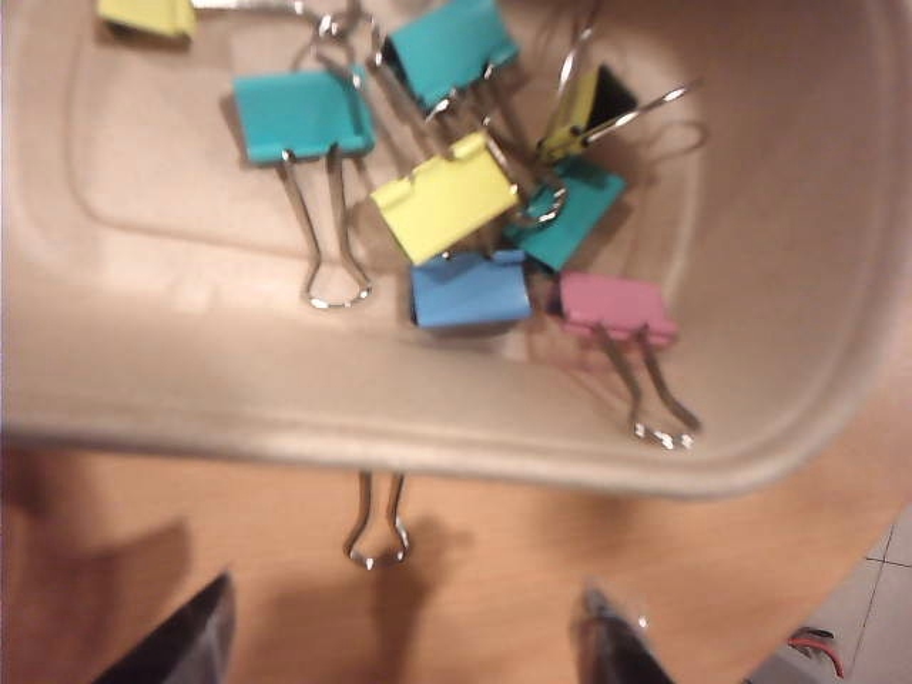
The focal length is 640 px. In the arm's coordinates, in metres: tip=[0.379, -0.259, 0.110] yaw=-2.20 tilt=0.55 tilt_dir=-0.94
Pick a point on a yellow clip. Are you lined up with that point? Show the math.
Yellow clip: at (432, 207)
Spot straight below the gripper: (382, 507)
Error right in the image ≈ 0.007 m
Error up in the image ≈ 0.066 m
Image right, in the arm's axes = (cos(yaw), sin(yaw)) = (cos(-2.20), sin(-2.20)) = (-0.589, -0.808)
Image up, in the arm's axes = (-sin(yaw), cos(yaw)) = (0.808, -0.589)
Move = error right × image right + error up × image up = 0.007 × (-0.589, -0.808) + 0.066 × (0.808, -0.589) = (0.049, -0.045) m
Target = tip + move = (0.379, -0.259) + (0.049, -0.045) = (0.428, -0.304) m
Length of the move = √(0.049² + (-0.045)²) = 0.067 m
Lined up (within 0.02 m)? 0.067 ≥ 0.02, so no
